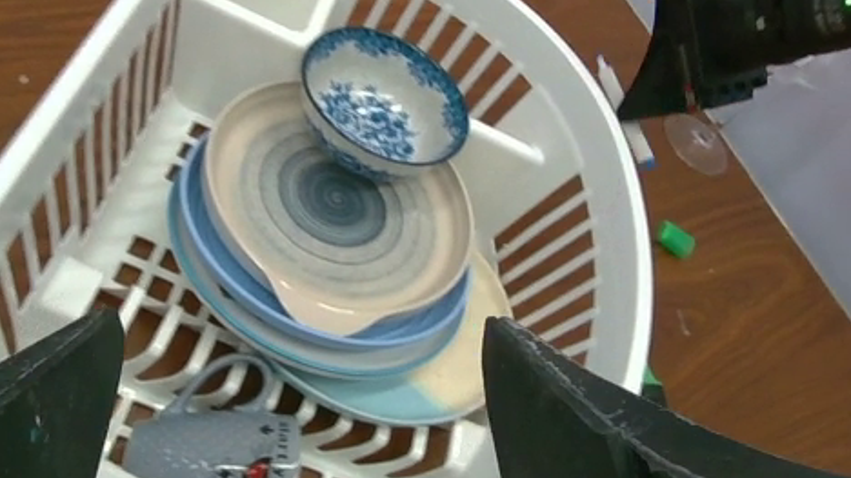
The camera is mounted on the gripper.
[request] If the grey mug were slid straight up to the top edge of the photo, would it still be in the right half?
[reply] no
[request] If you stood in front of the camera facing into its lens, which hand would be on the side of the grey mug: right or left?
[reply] right
